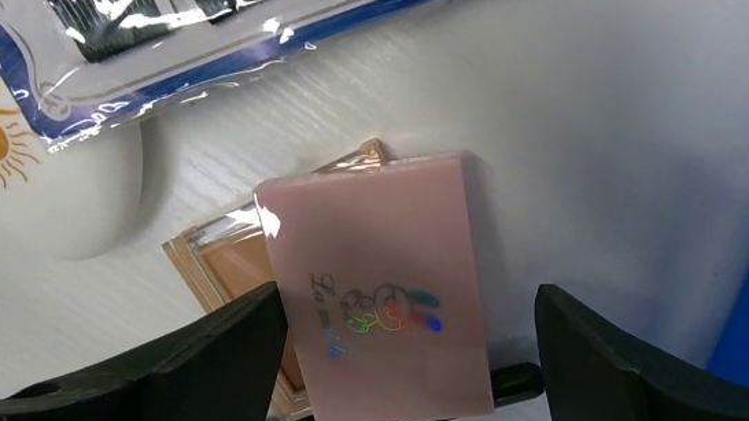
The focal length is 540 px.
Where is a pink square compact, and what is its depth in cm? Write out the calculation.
Location: (371, 248)
Edges: (285, 306), (477, 283)
Span in pixels = √((477 - 285)² + (306 - 283)²) = 193 px
True span ≈ 5.1 cm
Depth = focal length · true span / span in pixels = 540 · 5.1 / 193 = 14.3 cm
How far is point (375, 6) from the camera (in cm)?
12.2
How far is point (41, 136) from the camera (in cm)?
12.4
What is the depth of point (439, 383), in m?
0.148
